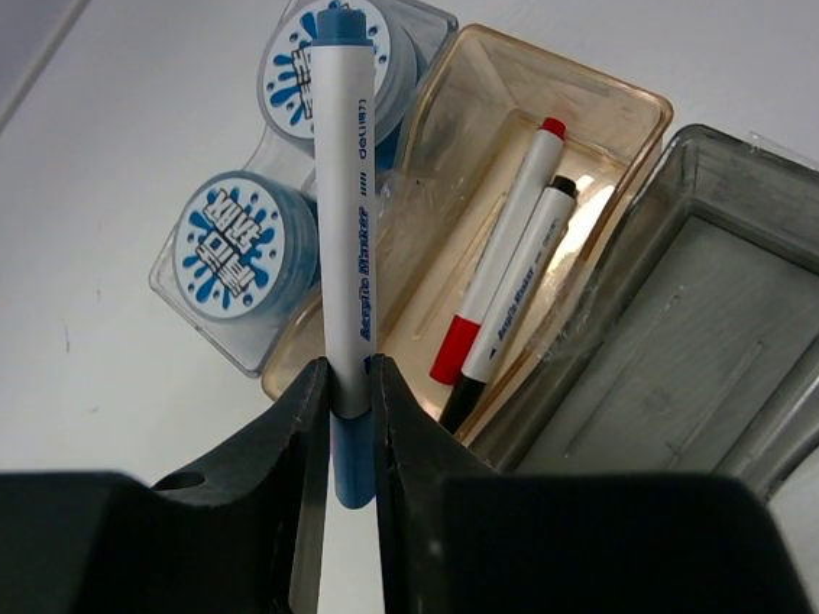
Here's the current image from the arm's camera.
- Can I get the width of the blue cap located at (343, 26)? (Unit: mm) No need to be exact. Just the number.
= 10
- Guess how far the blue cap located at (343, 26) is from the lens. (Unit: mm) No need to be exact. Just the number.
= 118
